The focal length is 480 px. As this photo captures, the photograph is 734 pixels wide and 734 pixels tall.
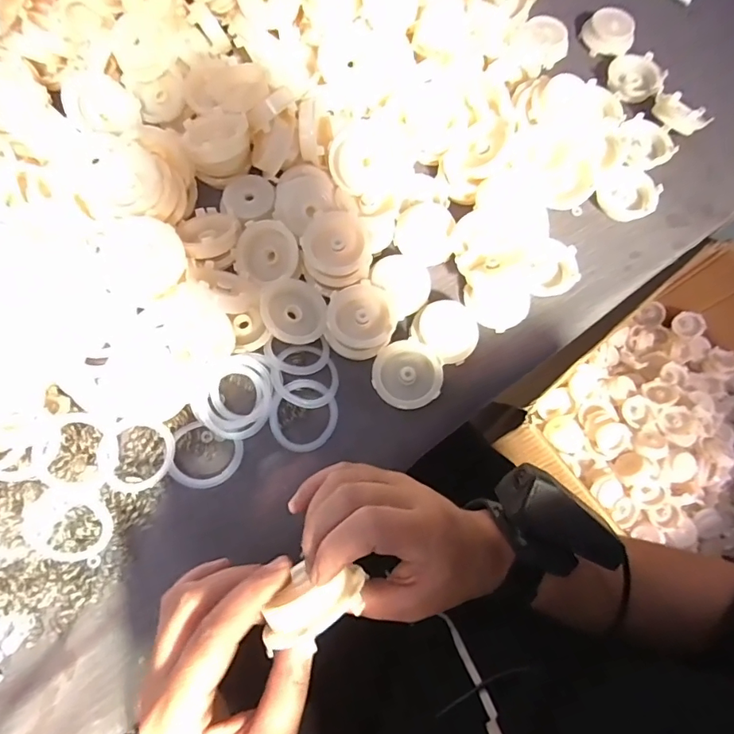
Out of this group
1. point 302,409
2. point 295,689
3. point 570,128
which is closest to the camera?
point 295,689

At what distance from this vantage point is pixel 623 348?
90.8 centimetres

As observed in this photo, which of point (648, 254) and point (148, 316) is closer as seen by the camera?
point (148, 316)

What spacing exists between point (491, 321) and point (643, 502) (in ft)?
1.826

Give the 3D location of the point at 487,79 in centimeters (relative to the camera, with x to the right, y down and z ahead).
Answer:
(11.3, -27.1, 44.4)

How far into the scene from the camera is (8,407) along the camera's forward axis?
34.9 cm

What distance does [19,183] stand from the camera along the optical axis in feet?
1.241

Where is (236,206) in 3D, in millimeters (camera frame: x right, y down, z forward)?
(-112, -139, 413)

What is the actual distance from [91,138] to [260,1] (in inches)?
7.28

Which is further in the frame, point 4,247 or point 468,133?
point 468,133

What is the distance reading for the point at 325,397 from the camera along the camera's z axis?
1.228 feet

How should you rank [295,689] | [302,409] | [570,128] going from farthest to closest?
[570,128], [302,409], [295,689]

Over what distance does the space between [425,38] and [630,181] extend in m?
0.228

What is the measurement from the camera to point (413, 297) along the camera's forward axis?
40.3cm

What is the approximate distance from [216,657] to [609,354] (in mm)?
858

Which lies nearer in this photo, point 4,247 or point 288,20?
point 4,247

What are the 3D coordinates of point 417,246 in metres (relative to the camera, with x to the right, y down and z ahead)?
(0.044, -0.104, 0.409)

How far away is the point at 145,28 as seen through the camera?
418 mm

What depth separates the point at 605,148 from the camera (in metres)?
0.422

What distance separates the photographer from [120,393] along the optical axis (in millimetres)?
364

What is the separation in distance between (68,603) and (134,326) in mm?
201

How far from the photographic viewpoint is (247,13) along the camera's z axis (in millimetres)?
415

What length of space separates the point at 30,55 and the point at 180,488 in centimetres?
41.6
